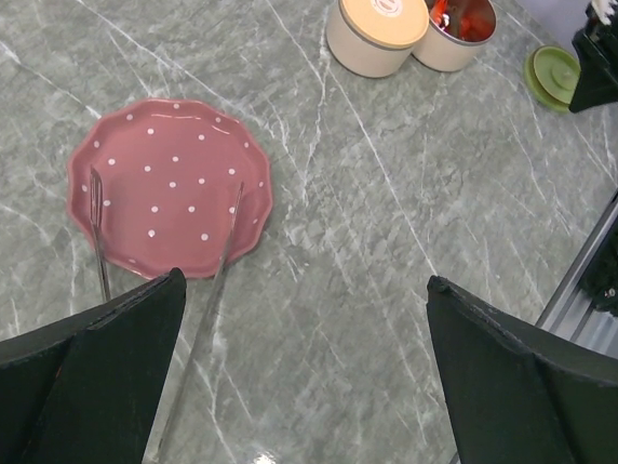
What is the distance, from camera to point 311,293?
45.2 cm

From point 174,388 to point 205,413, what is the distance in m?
0.037

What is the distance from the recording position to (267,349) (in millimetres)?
423

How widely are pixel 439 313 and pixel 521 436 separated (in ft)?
0.194

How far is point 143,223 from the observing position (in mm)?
420

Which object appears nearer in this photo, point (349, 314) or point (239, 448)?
point (239, 448)

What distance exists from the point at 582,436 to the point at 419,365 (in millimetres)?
424

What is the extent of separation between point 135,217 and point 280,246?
5.82 inches

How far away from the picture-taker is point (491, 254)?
526mm

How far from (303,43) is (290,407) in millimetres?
437

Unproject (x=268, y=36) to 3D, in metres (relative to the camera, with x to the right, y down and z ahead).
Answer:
(-0.051, -0.248, 0.537)

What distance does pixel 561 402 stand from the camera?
2.58 inches

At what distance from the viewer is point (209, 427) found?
39.0 cm

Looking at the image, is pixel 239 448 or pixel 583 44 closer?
pixel 239 448

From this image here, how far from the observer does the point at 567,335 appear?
0.519 meters

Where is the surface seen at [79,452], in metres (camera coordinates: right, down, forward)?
(-0.048, 0.046, 0.088)

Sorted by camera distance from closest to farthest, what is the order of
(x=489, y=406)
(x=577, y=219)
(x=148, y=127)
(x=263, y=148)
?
(x=489, y=406), (x=148, y=127), (x=263, y=148), (x=577, y=219)

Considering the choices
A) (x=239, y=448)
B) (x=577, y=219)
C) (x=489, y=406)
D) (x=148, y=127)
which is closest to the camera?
(x=489, y=406)

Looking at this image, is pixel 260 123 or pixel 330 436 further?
pixel 260 123

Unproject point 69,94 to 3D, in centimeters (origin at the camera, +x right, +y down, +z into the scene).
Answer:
(-25.2, -14.4, 44.9)

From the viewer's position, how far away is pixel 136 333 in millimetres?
113

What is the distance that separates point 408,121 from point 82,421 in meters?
0.532

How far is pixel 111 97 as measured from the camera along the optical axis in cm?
46.0
